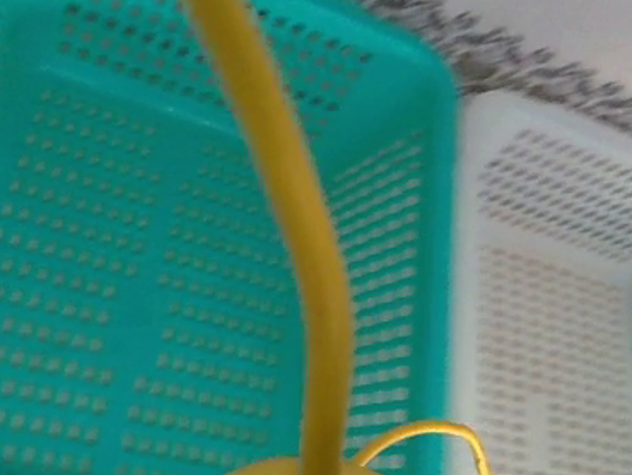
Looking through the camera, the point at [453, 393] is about 313 mm away.
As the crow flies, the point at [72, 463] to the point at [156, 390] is 55 mm.
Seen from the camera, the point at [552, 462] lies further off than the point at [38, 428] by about 119 mm.
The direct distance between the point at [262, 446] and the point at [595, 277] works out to 302 mm.
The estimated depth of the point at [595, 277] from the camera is 521 mm.
